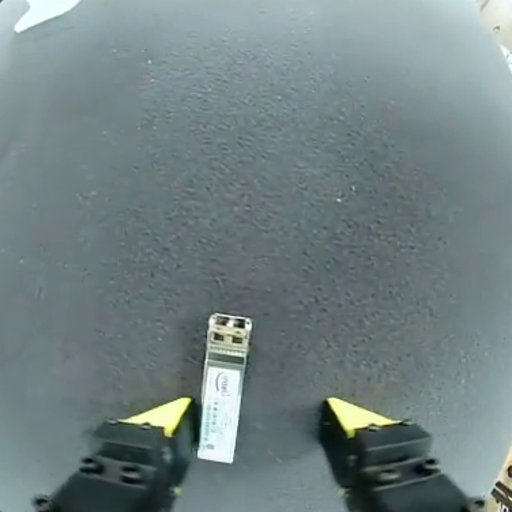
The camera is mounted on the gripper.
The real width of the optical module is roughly 0.014 m.
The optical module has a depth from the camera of 0.092 m.
